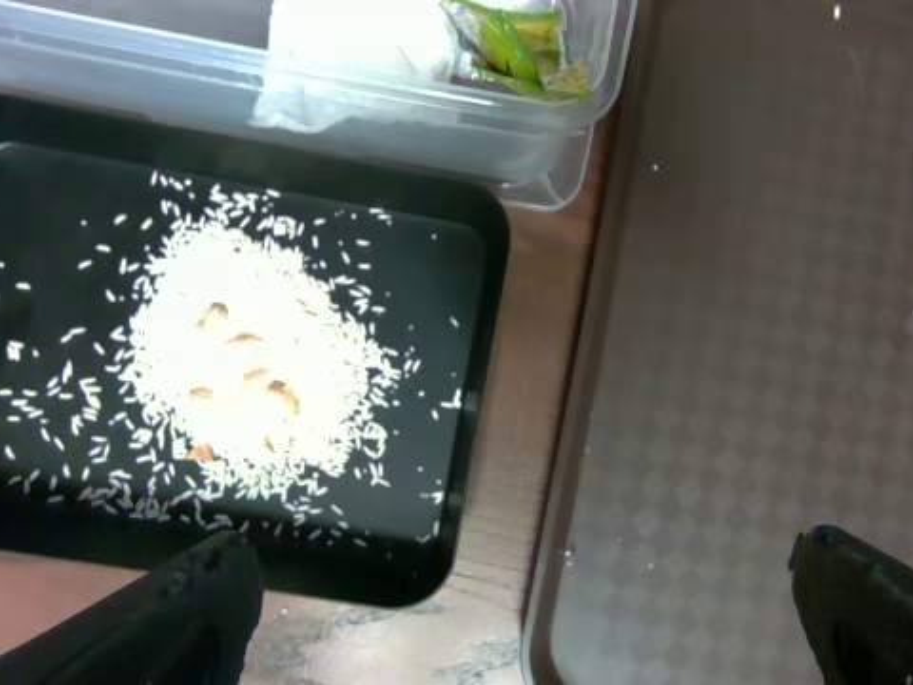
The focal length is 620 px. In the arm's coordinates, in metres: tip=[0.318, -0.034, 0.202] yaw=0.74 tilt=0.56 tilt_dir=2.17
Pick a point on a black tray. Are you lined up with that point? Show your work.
Black tray: pixel (29, 170)
Where the gripper would land: (480, 453)
Offset right in the image ≈ -0.224 m
Offset up in the image ≈ 0.136 m
Image right, in the arm's axes = (cos(yaw), sin(yaw)) = (cos(0.74), sin(0.74)) = (0.738, 0.674)
Image up, in the arm's axes = (-sin(yaw), cos(yaw)) = (-0.674, 0.738)
Move = offset right * image right + offset up * image up = -0.224 * (0.738, 0.674) + 0.136 * (-0.674, 0.738) = (-0.257, -0.051) m
New position = tip + move = (0.318, -0.034) + (-0.257, -0.051) = (0.061, -0.085) m
Distance to move = sqrt((-0.257)^2 + (-0.051)^2) = 0.262 m
Lined up (within 0.02 m)? 0.262 >= 0.02, so no
